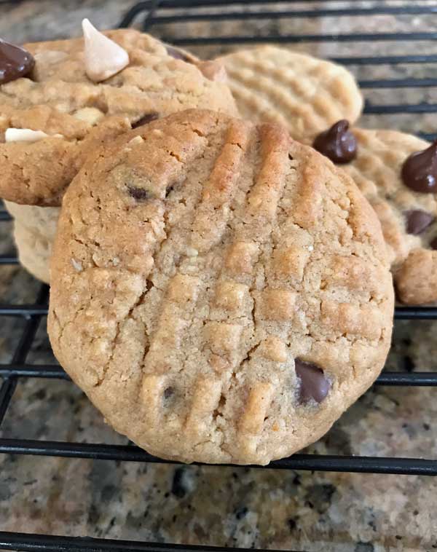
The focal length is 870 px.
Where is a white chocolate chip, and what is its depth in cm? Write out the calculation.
Position in the image: (102, 54)
Opposite edges: (84, 19), (112, 75)
Apparent span = √((112 - 84)² + (75 - 19)²) = 63 px
Physical span ≈ 1.4 cm
Distance from the camera = focal length · physical span / apparent span = 870 · 1.4 / 63 = 19.3 cm
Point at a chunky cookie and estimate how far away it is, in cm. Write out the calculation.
Position in the image: (218, 288)
Opposite edges: (113, 145), (323, 430)
Apparent span = √((323 - 113)² + (430 - 145)²) = 354 px
Physical span ≈ 6.8 cm
Distance from the camera = focal length · physical span / apparent span = 870 · 6.8 / 354 = 16.7 cm
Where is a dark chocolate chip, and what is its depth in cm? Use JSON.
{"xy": [337, 143], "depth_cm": 19.9}
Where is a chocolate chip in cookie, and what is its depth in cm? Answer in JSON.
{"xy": [311, 381], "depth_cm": 16.1}
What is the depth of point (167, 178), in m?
0.172
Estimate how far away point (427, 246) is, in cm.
19.3
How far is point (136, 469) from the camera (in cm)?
18.1
